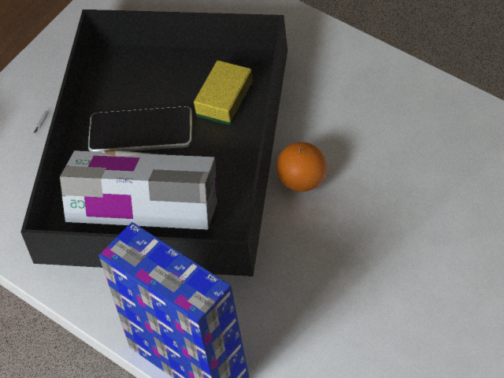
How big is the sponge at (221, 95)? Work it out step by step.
Real span ~ 9.0 cm
Edge pixels: (209, 119), (238, 65)
Span in the image = sqrt((238 - 209)**2 + (119 - 65)**2) = 61 px
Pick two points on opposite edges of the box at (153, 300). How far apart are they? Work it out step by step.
Real span ~ 21.3 cm
Edge pixels: (102, 267), (245, 359)
Span in the image = sqrt((245 - 102)**2 + (359 - 267)**2) = 170 px
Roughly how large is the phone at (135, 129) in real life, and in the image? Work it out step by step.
Real span ~ 14.8 cm
Edge pixels: (89, 133), (192, 126)
Span in the image = sqrt((192 - 89)**2 + (133 - 126)**2) = 103 px
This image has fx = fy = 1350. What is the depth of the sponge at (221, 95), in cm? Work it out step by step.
Depth = focal length * real span / span in the image = 1350 * 9.0 / 61 = 199.2 cm
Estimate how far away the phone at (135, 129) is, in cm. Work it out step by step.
Depth = focal length * real span / span in the image = 1350 * 14.8 / 103 = 194.0 cm
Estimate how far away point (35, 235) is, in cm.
176.0
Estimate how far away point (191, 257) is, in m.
1.75
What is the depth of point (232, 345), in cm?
159.6
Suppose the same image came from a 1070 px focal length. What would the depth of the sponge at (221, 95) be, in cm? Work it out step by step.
Depth = focal length * real span / span in the image = 1070 * 9.0 / 61 = 157.9 cm
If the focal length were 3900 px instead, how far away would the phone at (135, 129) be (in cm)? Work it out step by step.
Depth = focal length * real span / span in the image = 3900 * 14.8 / 103 = 560.4 cm
